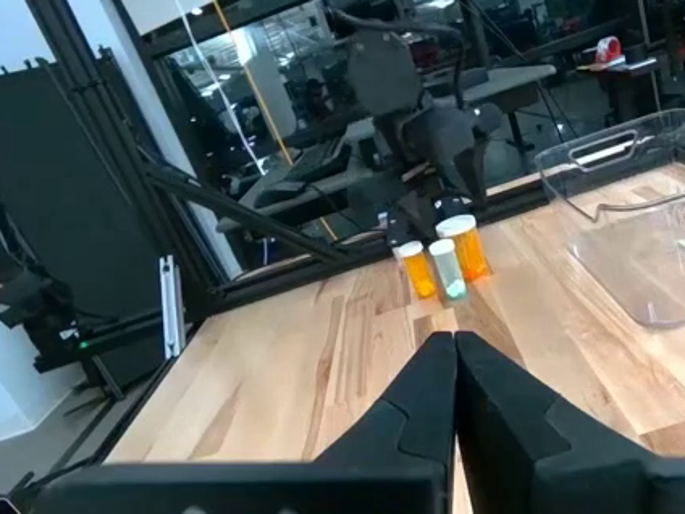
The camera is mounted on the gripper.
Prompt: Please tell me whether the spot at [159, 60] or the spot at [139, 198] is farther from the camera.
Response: the spot at [159, 60]

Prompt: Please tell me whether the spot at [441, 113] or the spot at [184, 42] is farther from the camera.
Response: the spot at [184, 42]

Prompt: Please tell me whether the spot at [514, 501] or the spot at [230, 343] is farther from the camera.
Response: the spot at [230, 343]

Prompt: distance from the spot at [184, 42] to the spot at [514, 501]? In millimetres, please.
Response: 3703 mm

